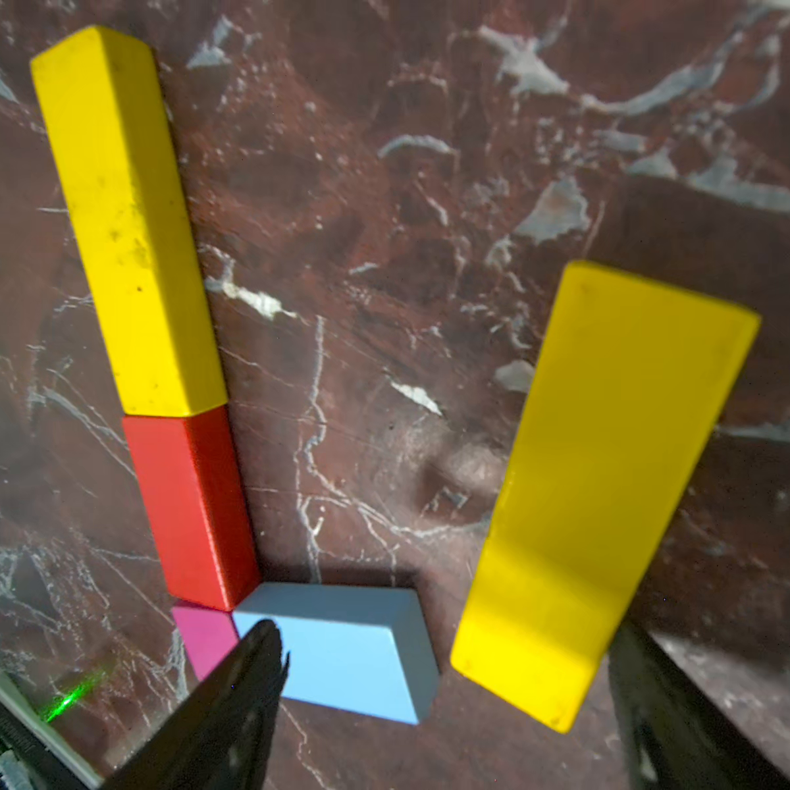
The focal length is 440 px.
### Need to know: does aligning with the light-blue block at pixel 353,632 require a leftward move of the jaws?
yes

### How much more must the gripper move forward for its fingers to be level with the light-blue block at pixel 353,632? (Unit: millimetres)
16 mm

